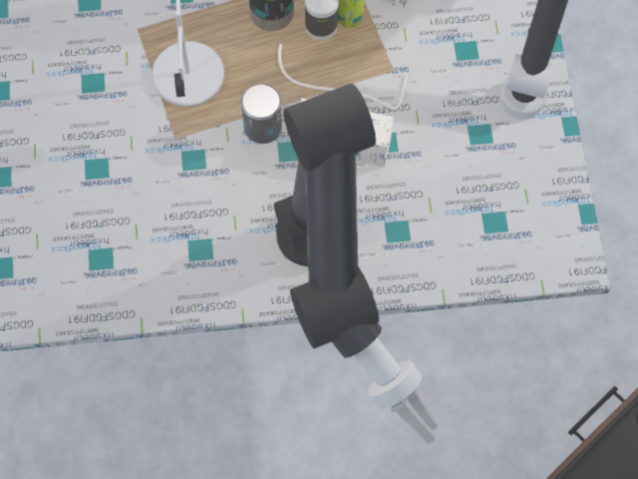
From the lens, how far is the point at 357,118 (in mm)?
1791

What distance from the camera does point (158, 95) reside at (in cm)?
248.9

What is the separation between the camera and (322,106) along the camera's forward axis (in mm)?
1793

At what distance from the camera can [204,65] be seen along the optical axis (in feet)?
8.19

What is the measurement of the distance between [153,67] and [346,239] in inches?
32.17

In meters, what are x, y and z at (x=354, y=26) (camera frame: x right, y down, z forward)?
(0.070, -0.422, 2.540)

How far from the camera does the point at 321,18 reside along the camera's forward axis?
8.064 ft

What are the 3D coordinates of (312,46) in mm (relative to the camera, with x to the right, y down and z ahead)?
(-13, -381, 2530)

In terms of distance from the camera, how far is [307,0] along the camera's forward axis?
2.45 m

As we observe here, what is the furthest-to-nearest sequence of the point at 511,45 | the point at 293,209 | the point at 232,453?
the point at 232,453
the point at 511,45
the point at 293,209

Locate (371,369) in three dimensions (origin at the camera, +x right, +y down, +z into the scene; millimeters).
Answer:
(78, 194, 1911)

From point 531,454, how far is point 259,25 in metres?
1.21

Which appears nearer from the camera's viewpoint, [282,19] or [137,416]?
[282,19]

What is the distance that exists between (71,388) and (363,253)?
1019 mm

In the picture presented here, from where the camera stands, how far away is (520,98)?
2.44 metres

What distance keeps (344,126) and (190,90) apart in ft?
2.48

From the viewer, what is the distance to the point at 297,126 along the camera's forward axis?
5.840 ft

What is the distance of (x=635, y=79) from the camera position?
133.22 inches

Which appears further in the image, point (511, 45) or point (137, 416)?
point (137, 416)

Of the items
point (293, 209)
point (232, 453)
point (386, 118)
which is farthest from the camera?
point (232, 453)

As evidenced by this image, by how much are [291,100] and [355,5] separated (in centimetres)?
21.9

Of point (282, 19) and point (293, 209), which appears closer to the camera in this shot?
point (293, 209)

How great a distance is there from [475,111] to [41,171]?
838mm
